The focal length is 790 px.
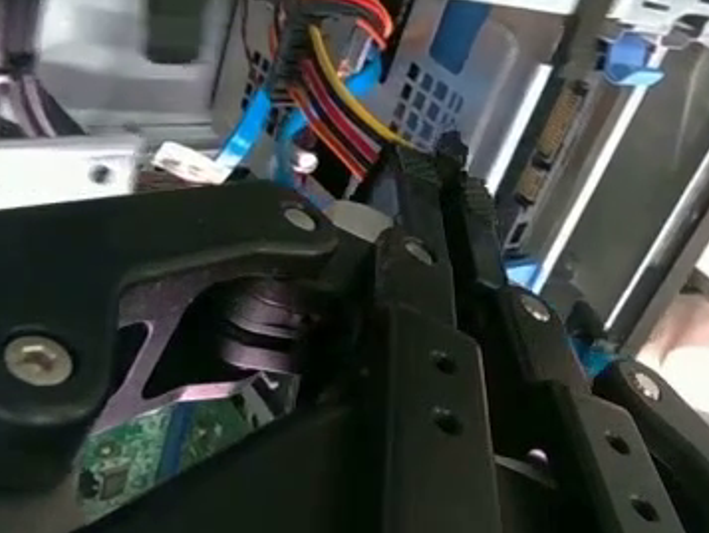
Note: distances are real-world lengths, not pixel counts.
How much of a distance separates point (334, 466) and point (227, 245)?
0.032 m

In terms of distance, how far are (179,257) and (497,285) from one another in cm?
5.6

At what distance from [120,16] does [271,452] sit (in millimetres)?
245

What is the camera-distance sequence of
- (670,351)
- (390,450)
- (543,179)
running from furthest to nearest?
1. (670,351)
2. (543,179)
3. (390,450)

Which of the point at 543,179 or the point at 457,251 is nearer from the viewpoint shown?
the point at 457,251

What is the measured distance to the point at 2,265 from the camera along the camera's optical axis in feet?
0.256

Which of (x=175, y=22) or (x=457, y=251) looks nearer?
(x=175, y=22)

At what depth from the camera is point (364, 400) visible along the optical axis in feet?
0.285

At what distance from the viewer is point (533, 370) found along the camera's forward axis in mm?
108

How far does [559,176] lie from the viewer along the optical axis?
0.742ft

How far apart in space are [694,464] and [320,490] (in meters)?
0.057

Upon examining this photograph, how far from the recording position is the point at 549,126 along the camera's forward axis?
0.704 feet

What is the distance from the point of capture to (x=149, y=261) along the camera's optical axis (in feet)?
0.292

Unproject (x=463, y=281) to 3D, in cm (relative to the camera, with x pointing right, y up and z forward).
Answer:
(1.8, -0.2, 13.0)

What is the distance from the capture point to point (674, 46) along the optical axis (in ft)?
0.703

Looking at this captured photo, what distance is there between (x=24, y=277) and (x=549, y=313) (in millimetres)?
80

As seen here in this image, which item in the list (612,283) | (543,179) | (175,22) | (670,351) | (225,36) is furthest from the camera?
(670,351)

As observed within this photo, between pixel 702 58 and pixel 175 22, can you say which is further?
pixel 702 58

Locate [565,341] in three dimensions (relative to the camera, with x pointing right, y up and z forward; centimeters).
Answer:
(3.2, -1.1, 12.0)

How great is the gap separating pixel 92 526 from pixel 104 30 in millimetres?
253

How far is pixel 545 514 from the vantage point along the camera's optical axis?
86 mm

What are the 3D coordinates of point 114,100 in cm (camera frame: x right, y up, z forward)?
(-9.2, 6.4, 30.3)

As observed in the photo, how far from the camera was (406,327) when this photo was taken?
0.095m
